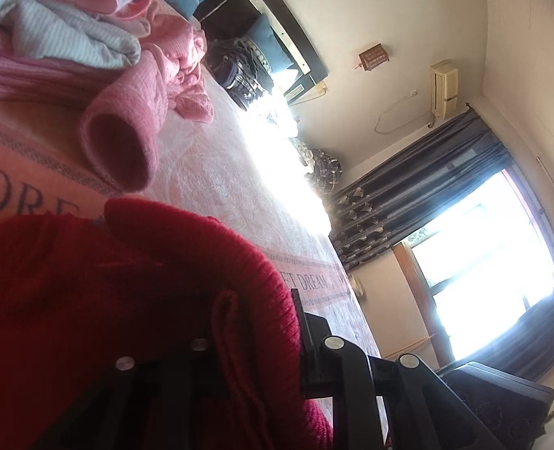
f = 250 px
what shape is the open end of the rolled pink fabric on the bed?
round, like a tube
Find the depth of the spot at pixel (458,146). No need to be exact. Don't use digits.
ninety-two inches
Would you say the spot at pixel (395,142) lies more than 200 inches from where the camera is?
no
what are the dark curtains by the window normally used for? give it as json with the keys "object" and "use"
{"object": "curtains", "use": "blocking light and giving privacy"}
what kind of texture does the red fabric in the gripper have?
ribbed and knitted
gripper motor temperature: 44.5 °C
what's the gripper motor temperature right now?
44.5 °c
